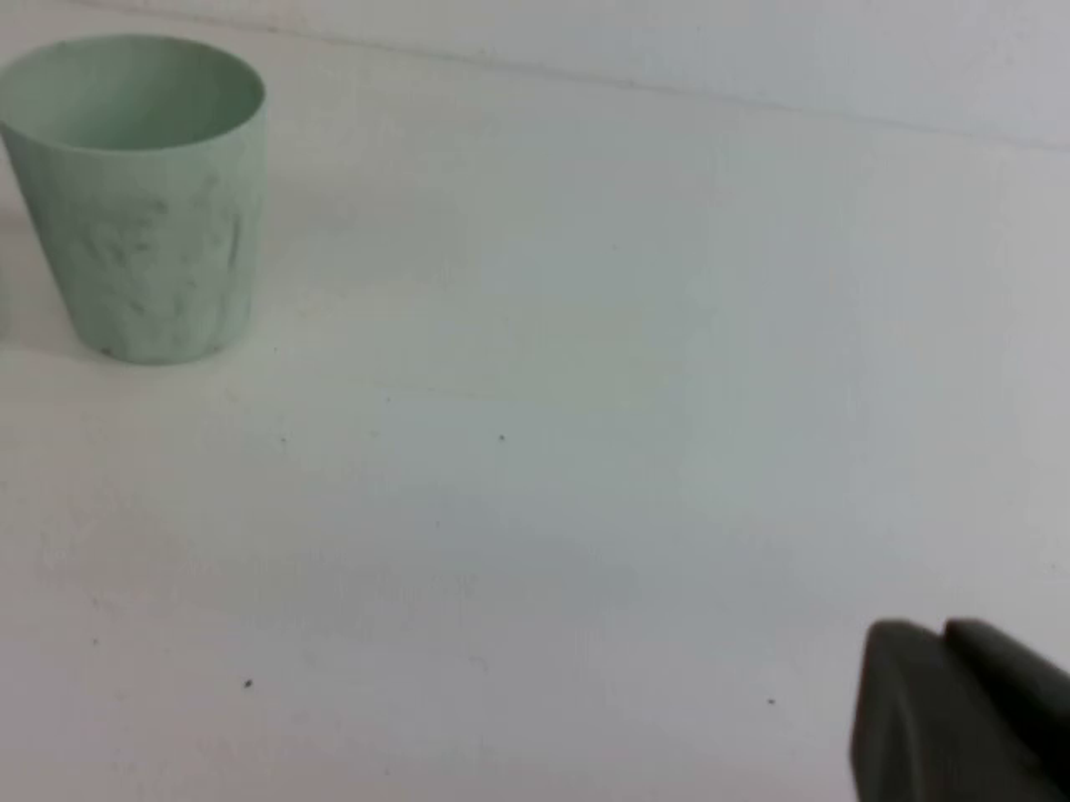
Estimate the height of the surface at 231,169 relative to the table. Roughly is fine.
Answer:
About 75 mm.
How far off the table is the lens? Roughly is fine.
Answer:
About 231 mm.
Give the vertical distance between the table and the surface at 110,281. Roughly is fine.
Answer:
About 39 mm.
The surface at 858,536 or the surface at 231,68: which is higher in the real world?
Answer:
The surface at 231,68.
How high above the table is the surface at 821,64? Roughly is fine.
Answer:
About 26 mm.
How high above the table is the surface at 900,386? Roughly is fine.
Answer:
About 0 mm.
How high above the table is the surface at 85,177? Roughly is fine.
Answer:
About 78 mm.
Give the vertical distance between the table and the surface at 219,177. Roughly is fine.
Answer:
About 75 mm.
